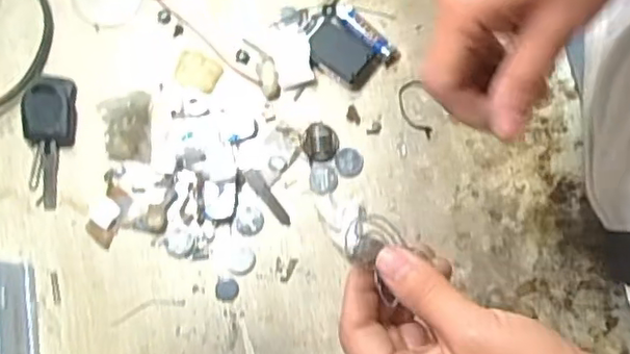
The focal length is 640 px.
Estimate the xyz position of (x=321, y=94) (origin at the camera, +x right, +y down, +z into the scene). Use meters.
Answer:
(0.005, -0.058, 0.451)

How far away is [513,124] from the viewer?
0.891 feet

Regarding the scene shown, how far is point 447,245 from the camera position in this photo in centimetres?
43.1

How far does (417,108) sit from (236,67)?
13.0 centimetres

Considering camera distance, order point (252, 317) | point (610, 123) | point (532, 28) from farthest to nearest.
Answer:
point (252, 317) → point (610, 123) → point (532, 28)

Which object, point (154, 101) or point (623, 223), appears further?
point (154, 101)

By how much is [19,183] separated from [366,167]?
0.236 metres

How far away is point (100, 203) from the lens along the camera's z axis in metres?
0.430

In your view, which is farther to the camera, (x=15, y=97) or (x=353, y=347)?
(x=15, y=97)

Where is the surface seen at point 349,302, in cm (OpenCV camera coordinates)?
(1.5, 5.3, 27.0)

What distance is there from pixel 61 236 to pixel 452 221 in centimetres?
26.1

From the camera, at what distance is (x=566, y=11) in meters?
0.249

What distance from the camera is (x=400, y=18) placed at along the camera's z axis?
1.516ft

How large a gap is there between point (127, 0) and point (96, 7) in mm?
23

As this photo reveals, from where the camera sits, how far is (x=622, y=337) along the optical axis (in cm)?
42.1

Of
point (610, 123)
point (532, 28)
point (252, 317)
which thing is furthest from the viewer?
point (252, 317)

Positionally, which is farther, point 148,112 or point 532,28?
point 148,112

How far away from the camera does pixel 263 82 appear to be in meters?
0.439

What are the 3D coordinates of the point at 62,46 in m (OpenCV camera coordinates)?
(-0.176, -0.091, 0.449)

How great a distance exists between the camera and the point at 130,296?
420 mm

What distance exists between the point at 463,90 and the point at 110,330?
277 millimetres

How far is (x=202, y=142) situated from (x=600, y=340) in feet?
0.966

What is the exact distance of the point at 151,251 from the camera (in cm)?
42.6
